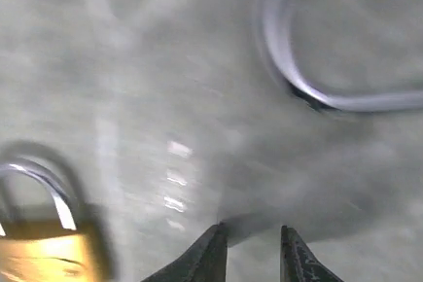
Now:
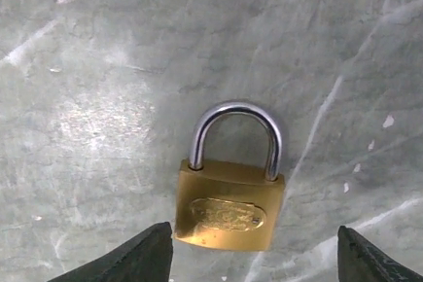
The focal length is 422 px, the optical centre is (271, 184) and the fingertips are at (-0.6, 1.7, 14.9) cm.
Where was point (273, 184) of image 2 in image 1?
[76, 233]
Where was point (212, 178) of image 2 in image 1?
[17, 240]
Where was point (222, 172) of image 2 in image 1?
[24, 233]
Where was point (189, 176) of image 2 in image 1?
out of view
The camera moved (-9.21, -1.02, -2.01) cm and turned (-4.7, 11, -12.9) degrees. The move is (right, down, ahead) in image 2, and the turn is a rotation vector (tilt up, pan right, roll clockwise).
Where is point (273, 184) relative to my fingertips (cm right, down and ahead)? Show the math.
Match in image 1: (76, 233)
Lens distortion: small
With the camera's turn undone = (76, 233) rotated by (4.7, -11, 12.9) degrees = (-35, 142)
Shift in x = -35 - 273 = -308 px
Pixels from centre = -35 - 271 = -306 px
Depth = (focal length · move right - pixels from centre · move ahead) / shift = (422 · (-9.21) - (-306) · (-2.01)) / (-308) = (-3886.62 - 615.06) / (-308) = -4501.68 / (-308) = 14.6 cm
Right of the camera = (x - centre x) · depth / focal length = (273 - 271) · 14.6 / 422 = 0.1 cm
Down from the camera = (y - centre y) · depth / focal length = (184 - 184) · 14.6 / 422 = 0.0 cm
From the fingertips = (right, down, depth) - fingertips = (0.1, 0.0, 14.6) - (-0.6, 1.7, 14.9) = (0.7, -1.7, -0.3) cm
Would the fingertips close on that exact spot? maybe
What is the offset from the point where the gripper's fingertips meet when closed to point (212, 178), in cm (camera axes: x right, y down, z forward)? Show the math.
Match in image 1: (17, 240)
Lens distortion: small
With the camera's turn undone = (17, 240) rotated by (4.7, -11, 12.9) degrees = (-112, 134)
Shift in x = -112 - 212 = -324 px
Pixels from centre = -112 - 271 = -383 px
Depth = (focal length · move right - pixels from centre · move ahead) / shift = (422 · (-9.21) - (-383) · (-2.01)) / (-324) = (-3886.62 - 769.83) / (-324) = -4656.45 / (-324) = 14.4 cm
Right of the camera = (x - centre x) · depth / focal length = (212 - 271) · 14.4 / 422 = -2.0 cm
Down from the camera = (y - centre y) · depth / focal length = (178 - 184) · 14.4 / 422 = -0.2 cm
From the fingertips = (right, down, depth) - fingertips = (-2.0, -0.2, 14.4) - (-0.6, 1.7, 14.9) = (-1.4, -1.9, -0.5) cm
Would the fingertips close on that exact spot? maybe
